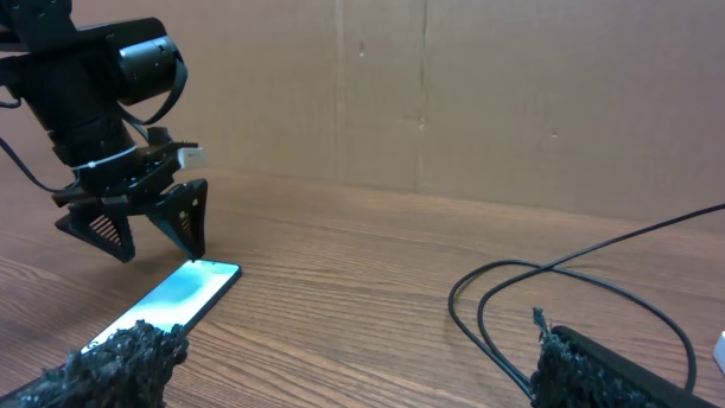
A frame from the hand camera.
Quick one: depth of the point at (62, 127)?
roughly 309 mm
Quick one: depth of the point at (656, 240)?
roughly 497 mm
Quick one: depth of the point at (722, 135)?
roughly 478 mm
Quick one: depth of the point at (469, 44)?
roughly 542 mm
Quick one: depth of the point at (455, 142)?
roughly 600 mm
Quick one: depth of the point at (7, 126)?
roughly 842 mm
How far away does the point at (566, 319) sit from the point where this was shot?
roughly 370 mm
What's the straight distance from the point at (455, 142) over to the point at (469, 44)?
roughly 143 mm
